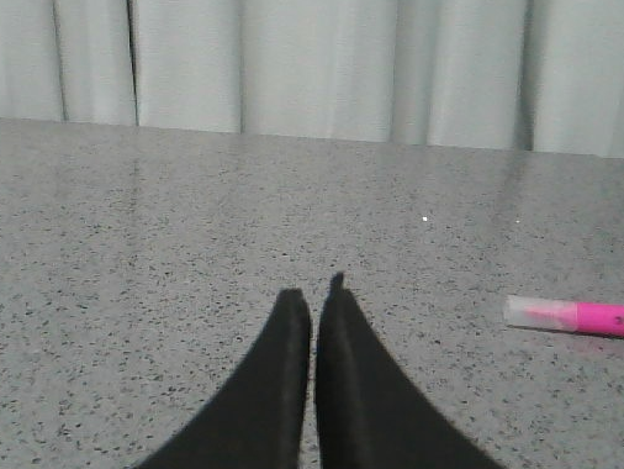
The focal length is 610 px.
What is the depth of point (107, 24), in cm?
58.7
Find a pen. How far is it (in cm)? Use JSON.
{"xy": [523, 312], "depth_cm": 31.9}
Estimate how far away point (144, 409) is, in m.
0.245
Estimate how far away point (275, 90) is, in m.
0.645
